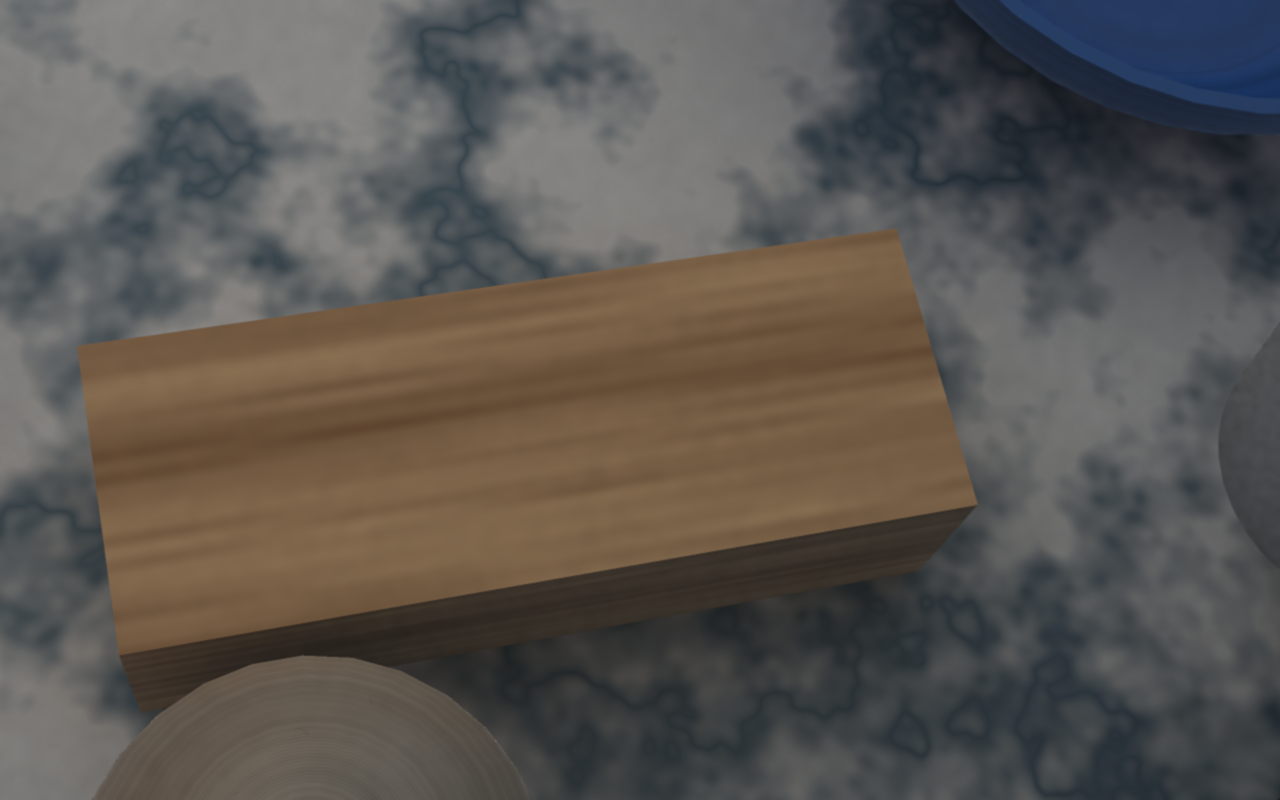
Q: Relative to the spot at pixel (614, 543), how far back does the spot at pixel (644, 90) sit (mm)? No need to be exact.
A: 72
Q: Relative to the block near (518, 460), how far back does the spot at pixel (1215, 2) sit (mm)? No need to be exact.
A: 90
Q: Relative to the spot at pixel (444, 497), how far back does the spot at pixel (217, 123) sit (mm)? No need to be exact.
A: 58
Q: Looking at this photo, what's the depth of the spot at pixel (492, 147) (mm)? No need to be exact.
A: 370
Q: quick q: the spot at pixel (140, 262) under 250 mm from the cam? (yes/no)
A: No
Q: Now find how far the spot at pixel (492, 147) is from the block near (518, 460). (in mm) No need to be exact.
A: 82
